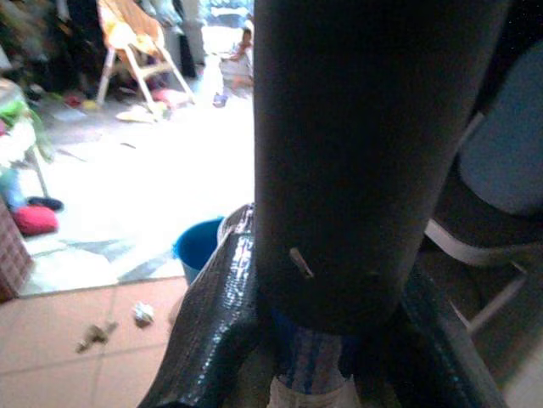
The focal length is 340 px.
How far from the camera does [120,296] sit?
116.9 cm

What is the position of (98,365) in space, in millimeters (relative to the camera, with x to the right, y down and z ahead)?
(-482, 463, 961)

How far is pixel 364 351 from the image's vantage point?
67mm

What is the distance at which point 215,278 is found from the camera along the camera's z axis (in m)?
0.061

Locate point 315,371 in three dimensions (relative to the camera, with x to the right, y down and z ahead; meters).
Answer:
(0.008, 0.033, 0.067)

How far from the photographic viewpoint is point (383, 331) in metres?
0.062

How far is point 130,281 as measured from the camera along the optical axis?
4.022 feet

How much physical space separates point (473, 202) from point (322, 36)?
1009mm

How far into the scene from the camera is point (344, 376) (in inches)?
2.86

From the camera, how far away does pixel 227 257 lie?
65 millimetres

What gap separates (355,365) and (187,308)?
0.119 feet

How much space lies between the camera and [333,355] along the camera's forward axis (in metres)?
0.065

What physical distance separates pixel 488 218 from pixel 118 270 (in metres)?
1.199

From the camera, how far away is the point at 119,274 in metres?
1.250

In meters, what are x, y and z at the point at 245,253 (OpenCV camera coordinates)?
(-0.005, 0.010, 0.066)

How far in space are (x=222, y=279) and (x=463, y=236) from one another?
878mm
